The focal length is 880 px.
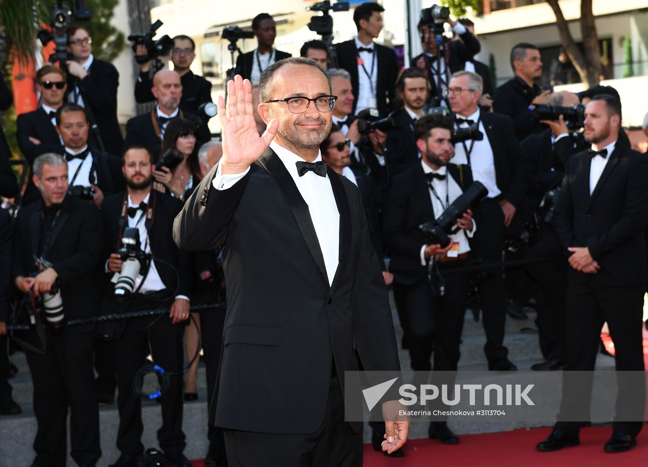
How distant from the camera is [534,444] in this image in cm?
564

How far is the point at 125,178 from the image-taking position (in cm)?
596

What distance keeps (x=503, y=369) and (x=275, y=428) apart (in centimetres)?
363

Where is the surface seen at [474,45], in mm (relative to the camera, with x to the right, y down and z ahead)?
(1376, -1719, 8086)

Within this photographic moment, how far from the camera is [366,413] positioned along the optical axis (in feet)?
18.1

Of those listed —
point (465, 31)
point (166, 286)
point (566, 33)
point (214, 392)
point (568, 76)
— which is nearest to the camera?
point (214, 392)

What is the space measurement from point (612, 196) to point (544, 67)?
22317 millimetres

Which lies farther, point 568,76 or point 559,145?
point 568,76

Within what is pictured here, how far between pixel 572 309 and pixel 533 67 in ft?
9.07

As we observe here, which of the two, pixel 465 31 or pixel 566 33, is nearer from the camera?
pixel 465 31

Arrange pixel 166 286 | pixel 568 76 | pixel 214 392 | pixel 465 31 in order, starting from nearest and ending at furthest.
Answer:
1. pixel 214 392
2. pixel 166 286
3. pixel 465 31
4. pixel 568 76

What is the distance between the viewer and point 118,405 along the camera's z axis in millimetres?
5348

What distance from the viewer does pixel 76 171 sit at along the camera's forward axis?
621cm

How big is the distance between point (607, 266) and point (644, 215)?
0.38 metres

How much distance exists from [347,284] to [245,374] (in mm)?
465

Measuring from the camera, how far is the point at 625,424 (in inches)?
211

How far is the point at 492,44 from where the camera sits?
2828 cm

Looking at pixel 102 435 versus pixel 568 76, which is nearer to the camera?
pixel 102 435

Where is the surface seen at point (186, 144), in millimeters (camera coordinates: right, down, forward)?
(-937, -611, 6027)

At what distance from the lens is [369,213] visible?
5672mm

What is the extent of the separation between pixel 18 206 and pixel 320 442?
5016mm

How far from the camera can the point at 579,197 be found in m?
5.59

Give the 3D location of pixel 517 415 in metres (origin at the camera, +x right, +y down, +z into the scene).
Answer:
(1.35, 1.27, 6.16)
